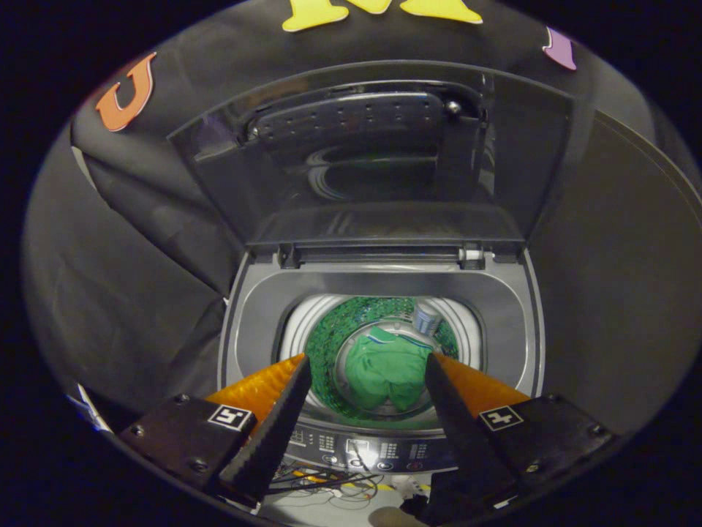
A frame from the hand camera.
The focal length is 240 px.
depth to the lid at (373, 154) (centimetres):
16.2
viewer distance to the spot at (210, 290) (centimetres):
98.5
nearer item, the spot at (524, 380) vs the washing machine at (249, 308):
spot at (524, 380)
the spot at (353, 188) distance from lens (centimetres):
19.7
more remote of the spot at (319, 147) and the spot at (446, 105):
spot at (319, 147)
